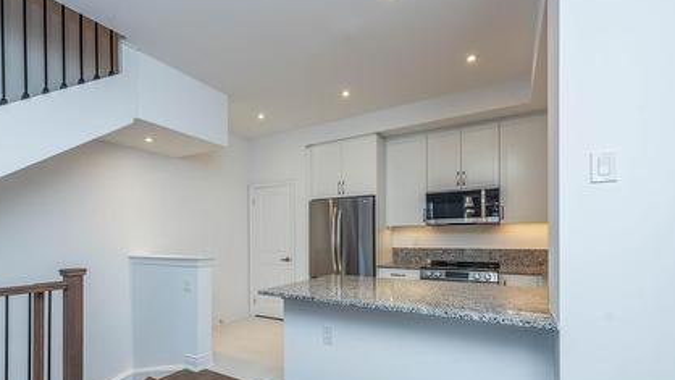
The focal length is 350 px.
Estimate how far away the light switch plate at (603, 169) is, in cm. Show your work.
Endpoints: (603, 151), (603, 183)
True size: about 12.5 cm
Size in the image = 183 - 151 = 32 px
Distance = focal length * true size / size in the image = 350 * 12.5 / 32 = 136.7 cm
